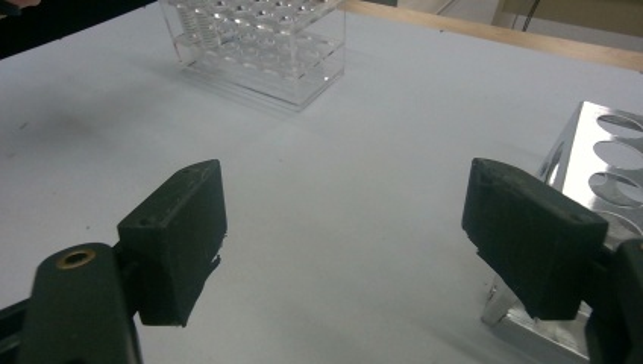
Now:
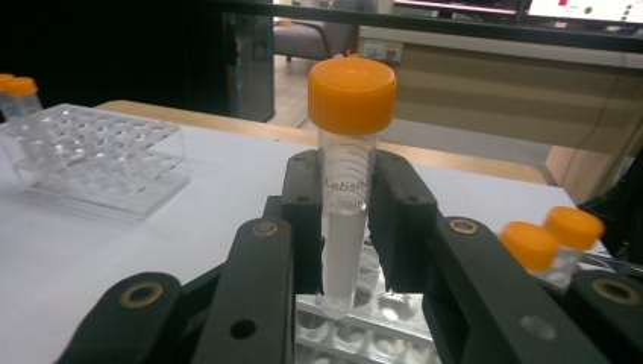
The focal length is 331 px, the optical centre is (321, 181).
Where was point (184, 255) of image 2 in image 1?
[349, 158]
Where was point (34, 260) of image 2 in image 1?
[199, 141]
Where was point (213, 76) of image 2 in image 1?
out of view
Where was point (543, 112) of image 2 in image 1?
out of view
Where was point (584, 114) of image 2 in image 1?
out of view
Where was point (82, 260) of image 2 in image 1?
[243, 148]
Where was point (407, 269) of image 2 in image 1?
on the gripper
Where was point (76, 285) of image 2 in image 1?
[241, 174]
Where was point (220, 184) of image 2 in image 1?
[380, 79]
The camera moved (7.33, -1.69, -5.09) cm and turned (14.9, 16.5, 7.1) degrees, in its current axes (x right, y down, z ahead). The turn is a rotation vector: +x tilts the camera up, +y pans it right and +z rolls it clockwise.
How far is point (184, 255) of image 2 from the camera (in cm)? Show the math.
Same point in image 1: (349, 158)
Lens distortion: small
Corrected for the turn = (349, 158) rotated by (-14.9, -16.5, -7.1) degrees = (254, 248)
Disparity in x = 254 - 184 = 70 px
Pixels from centre = 254 - 321 = -67 px
Depth = (focal length * move right - pixels from centre * move ahead) / disparity = (331 * 7.33 - (-67) * (-5.09)) / 70 = (2426.23 - 341.03) / 70 = 2085.2 / 70 = 29.8 cm
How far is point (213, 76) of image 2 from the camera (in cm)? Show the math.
Same point in image 1: out of view, so can't triangulate
Estimated depth: about 150.2 cm
